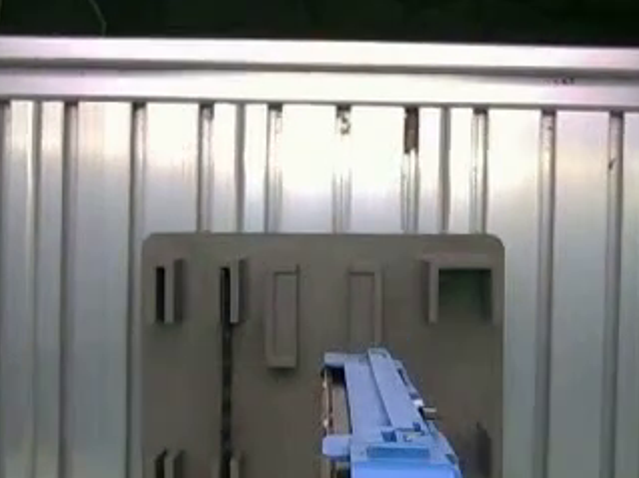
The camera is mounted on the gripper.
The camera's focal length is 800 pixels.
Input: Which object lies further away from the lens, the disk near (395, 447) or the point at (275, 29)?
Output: The point at (275, 29) is further.
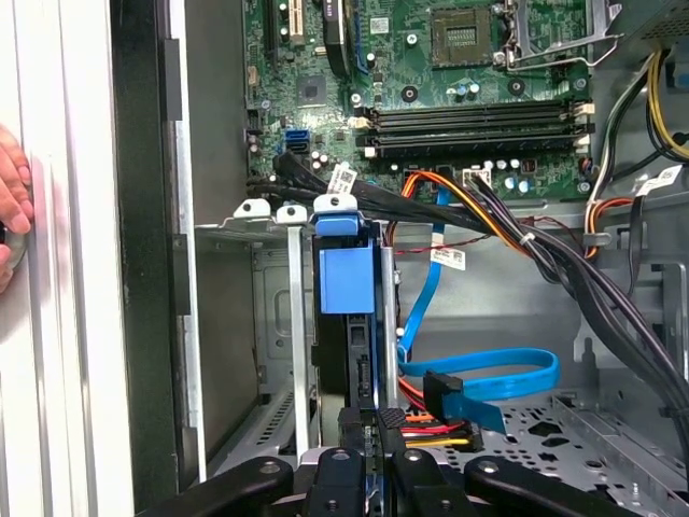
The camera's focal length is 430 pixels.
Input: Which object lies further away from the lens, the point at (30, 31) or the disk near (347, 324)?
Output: The point at (30, 31) is further.
